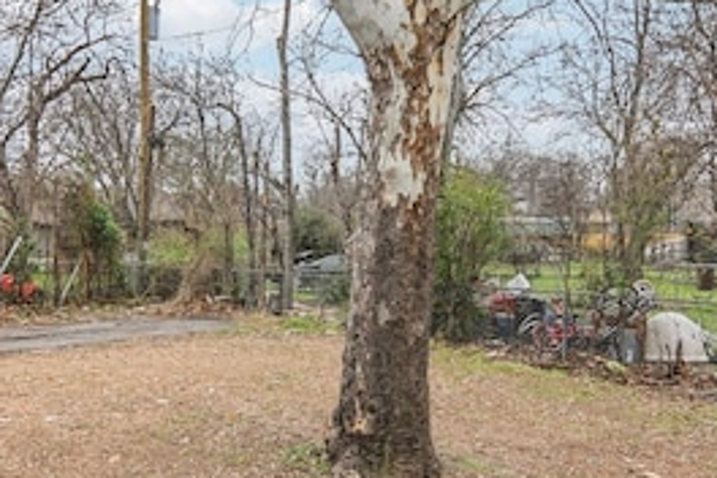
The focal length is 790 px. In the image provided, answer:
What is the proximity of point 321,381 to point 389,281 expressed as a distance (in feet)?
10.5

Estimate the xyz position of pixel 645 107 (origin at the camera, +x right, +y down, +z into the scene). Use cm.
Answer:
(365, -167, 1033)

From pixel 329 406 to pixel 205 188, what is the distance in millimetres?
12525

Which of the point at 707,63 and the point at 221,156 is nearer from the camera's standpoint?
the point at 707,63

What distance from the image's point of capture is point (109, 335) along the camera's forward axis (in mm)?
10114

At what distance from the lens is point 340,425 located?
392 centimetres

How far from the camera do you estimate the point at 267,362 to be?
7822 millimetres

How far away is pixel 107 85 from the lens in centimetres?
2120

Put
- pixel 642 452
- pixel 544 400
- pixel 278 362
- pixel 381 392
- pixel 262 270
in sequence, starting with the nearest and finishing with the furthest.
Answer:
pixel 381 392 → pixel 642 452 → pixel 544 400 → pixel 278 362 → pixel 262 270

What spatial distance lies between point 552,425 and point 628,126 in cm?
597

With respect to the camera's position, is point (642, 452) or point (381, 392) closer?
point (381, 392)

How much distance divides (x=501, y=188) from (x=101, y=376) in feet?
18.0

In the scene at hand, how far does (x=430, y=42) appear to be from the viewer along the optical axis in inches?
149

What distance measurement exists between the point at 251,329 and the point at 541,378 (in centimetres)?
458

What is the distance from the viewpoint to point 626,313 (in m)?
8.17

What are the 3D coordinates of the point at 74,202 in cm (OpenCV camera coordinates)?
(-479, -60, 1304)

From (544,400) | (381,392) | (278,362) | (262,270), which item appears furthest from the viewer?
(262,270)

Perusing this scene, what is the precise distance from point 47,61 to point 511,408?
12131 mm

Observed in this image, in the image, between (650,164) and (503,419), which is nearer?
(503,419)

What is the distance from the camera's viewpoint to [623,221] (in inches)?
352

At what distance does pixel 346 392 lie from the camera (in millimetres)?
3925

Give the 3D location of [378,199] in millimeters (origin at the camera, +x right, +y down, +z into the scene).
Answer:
(92, -186, 3832)

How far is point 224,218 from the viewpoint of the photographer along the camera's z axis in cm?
1411
